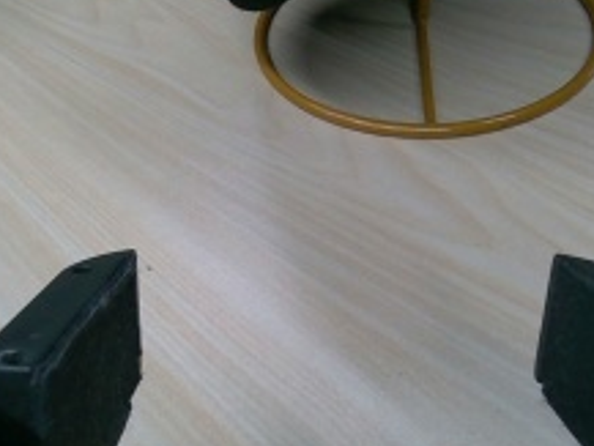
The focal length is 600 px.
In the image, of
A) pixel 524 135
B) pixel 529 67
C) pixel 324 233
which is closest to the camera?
pixel 324 233

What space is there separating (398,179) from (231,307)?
8.0 centimetres

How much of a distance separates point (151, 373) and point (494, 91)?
17.6 centimetres

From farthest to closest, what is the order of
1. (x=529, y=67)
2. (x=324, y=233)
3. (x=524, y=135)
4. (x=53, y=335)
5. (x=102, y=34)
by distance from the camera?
1. (x=102, y=34)
2. (x=529, y=67)
3. (x=524, y=135)
4. (x=324, y=233)
5. (x=53, y=335)

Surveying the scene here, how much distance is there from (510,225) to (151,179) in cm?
13.6

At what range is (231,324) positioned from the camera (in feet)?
0.624

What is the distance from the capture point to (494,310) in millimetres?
184

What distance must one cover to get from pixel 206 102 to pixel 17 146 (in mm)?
85

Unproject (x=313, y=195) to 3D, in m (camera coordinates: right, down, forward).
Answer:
(0.006, -0.010, 0.223)

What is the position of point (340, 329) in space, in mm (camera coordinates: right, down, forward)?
(14, 33, 185)

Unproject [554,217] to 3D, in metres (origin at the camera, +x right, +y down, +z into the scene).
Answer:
(0.088, -0.002, 0.205)

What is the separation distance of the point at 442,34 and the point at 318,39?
2.25 inches

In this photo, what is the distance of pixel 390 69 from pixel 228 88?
7.2 centimetres

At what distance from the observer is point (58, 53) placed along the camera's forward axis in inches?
11.98

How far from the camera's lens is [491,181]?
8.61 inches

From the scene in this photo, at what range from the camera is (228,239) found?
0.213 meters

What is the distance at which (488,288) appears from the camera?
19.0 cm

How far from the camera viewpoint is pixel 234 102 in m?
0.263

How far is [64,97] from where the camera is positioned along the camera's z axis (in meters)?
0.280

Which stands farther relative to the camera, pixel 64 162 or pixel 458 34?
pixel 458 34

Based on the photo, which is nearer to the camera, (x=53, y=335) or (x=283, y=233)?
(x=53, y=335)

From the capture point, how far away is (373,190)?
0.727ft
